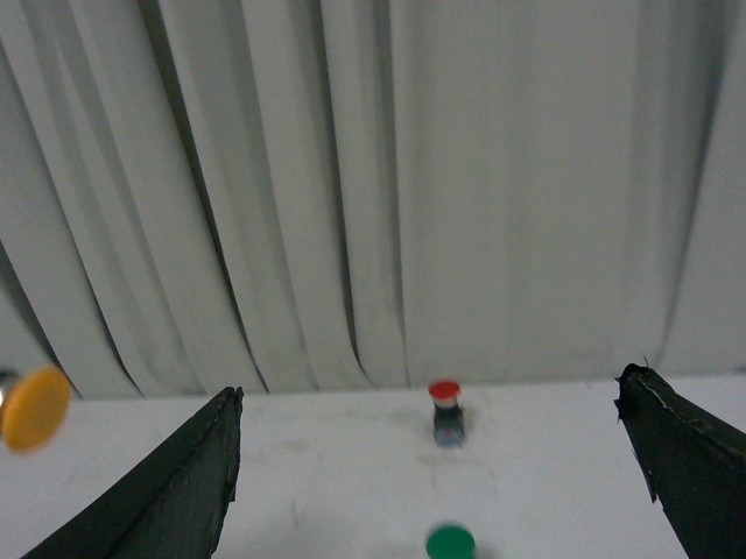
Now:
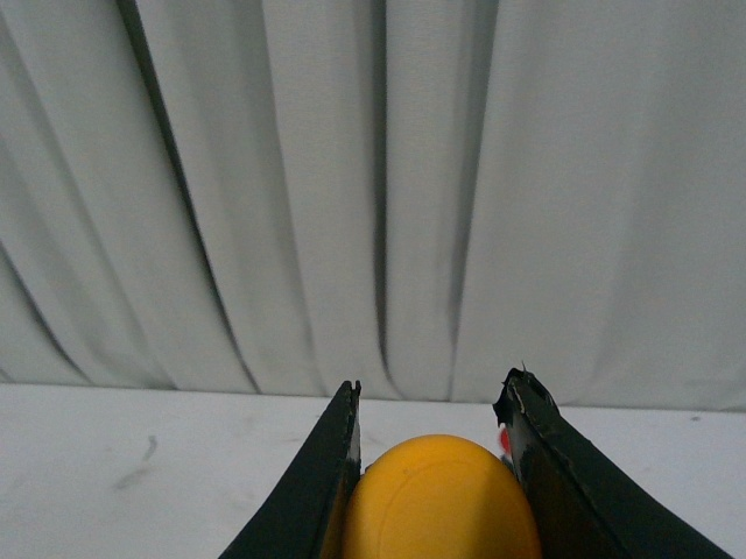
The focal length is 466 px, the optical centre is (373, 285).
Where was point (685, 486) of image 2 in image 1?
[571, 424]
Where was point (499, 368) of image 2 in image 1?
[439, 354]
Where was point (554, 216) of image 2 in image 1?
[452, 238]
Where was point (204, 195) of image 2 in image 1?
[229, 240]
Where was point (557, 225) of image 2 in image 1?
[455, 244]
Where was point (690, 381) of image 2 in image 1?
[576, 354]
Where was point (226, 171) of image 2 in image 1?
[243, 224]
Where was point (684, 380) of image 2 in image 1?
[572, 353]
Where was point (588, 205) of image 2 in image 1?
[472, 230]
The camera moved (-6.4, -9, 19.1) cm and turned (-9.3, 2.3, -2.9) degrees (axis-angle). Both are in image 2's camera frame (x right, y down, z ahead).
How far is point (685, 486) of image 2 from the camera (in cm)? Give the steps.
Same point in image 1: (571, 424)
Lens distortion: small
With the camera's turn undone = (571, 424) rotated by (9.3, -2.3, 2.9) degrees = (538, 352)
Shift in x = 538 - 685 = -147 px
Pixels from centre = 538 - 373 = 165 px
Depth = (focal length · move right - pixels from centre · move ahead) / shift = (466 · (-6.4) - 165 · 19.1) / (-147) = (-2982.4 - 3151.5) / (-147) = -6133.9 / (-147) = 41.7 cm
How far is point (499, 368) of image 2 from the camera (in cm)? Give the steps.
Same point in image 1: (439, 354)
Lens distortion: small
With the camera's turn undone = (439, 354) rotated by (9.3, -2.3, 2.9) degrees = (418, 280)
Shift in y = 280 - 368 = -88 px
Pixels from centre = 280 - 285 = -5 px
Depth = (focal length · move down - pixels from centre · move ahead) / shift = (466 · (-9) - (-5) · 19.1) / (-88) = (-4194 - (-95.5)) / (-88) = -4098.5 / (-88) = 46.6 cm
